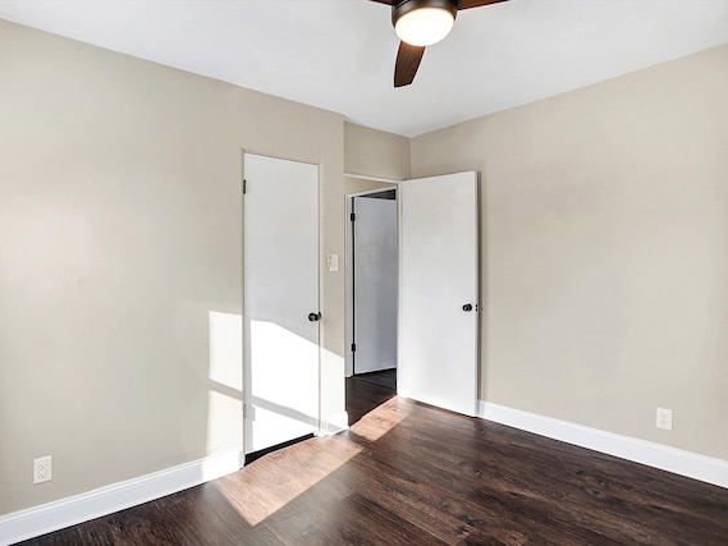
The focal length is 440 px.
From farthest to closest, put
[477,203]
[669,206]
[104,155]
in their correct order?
[477,203] → [669,206] → [104,155]

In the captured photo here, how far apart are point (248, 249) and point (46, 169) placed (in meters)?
1.18

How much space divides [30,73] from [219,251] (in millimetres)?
1284

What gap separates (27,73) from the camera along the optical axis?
6.87 feet

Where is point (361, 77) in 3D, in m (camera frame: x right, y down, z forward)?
(-0.02, -1.24, 2.79)

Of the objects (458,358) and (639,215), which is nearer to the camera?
(639,215)

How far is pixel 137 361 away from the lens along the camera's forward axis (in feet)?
7.97

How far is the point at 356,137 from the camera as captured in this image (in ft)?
12.4

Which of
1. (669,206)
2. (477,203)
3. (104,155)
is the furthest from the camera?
(477,203)

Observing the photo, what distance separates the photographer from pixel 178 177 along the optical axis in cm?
258

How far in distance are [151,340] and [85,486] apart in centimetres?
80

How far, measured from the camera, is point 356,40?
2.33 meters

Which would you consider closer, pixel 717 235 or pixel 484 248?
pixel 717 235

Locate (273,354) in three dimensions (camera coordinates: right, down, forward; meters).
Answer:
(-0.64, 0.57, 3.07)

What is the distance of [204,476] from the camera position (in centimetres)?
266

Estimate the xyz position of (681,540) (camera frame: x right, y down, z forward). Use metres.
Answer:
(1.50, 1.27, 2.13)

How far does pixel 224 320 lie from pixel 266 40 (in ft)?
5.39

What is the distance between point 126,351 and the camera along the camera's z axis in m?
2.39

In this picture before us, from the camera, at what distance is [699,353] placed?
106 inches

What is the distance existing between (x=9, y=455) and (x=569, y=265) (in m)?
3.52

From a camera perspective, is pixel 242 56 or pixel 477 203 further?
pixel 477 203

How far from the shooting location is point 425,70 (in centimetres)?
274

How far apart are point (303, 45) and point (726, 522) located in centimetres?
329
